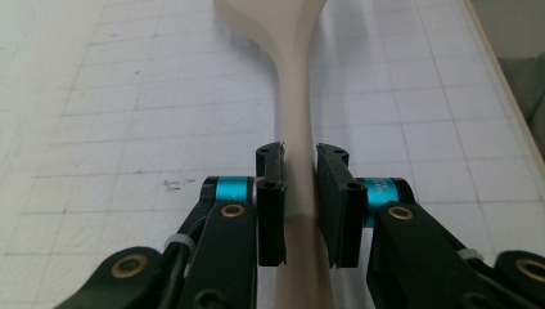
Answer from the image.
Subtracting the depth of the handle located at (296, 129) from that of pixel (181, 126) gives 43 mm.
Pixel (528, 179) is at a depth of 115 mm.
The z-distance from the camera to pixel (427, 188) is 119 mm.
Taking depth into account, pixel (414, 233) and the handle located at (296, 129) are 58 mm apart.
